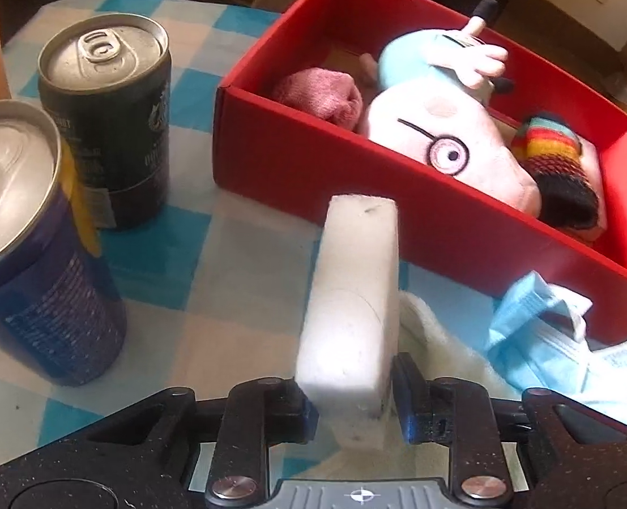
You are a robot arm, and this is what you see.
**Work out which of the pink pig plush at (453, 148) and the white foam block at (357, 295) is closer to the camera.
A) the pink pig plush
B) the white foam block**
B

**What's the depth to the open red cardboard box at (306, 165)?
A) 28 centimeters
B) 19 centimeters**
B

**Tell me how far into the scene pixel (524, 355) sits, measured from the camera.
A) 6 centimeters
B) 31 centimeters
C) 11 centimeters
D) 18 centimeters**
D

